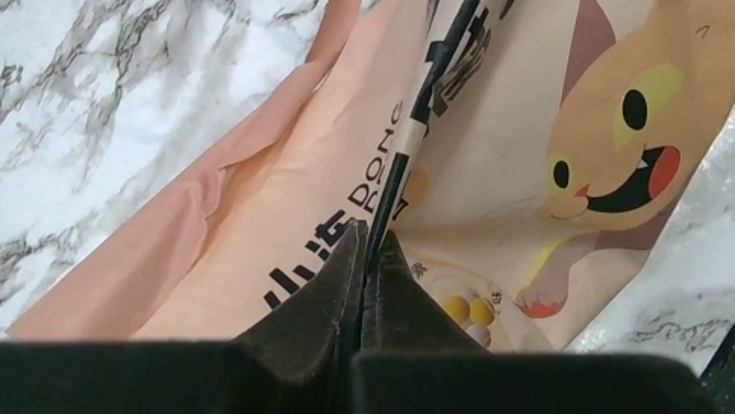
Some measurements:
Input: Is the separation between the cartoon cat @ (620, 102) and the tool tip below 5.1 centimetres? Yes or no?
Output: No.
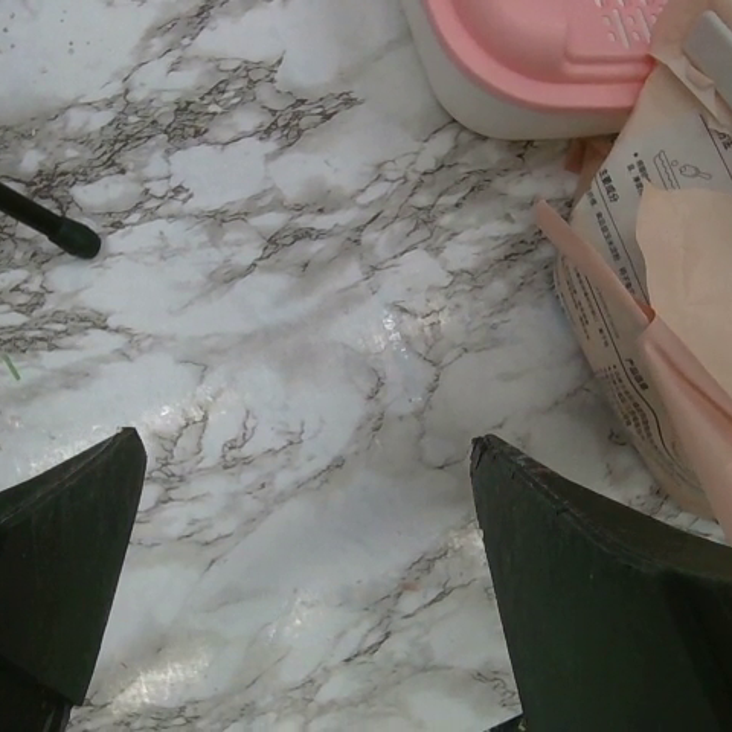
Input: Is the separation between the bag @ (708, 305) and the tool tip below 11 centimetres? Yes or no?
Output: No.
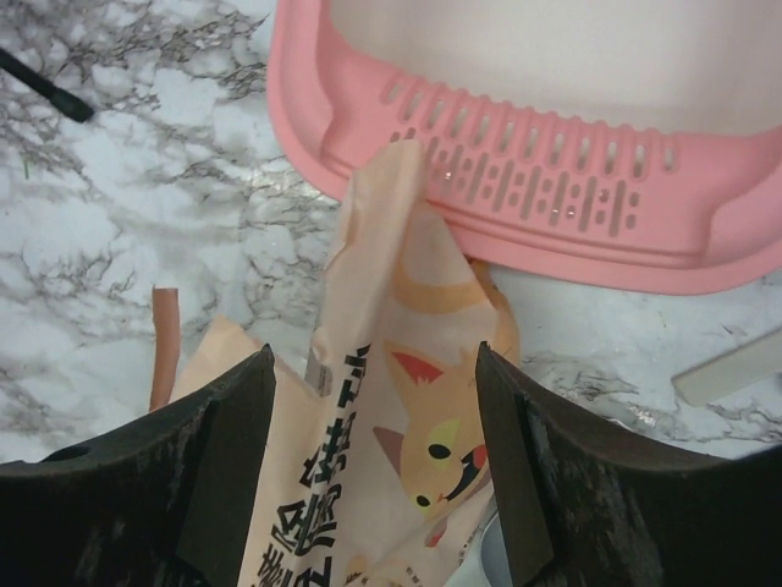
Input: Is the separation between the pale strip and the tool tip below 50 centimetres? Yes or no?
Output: Yes.
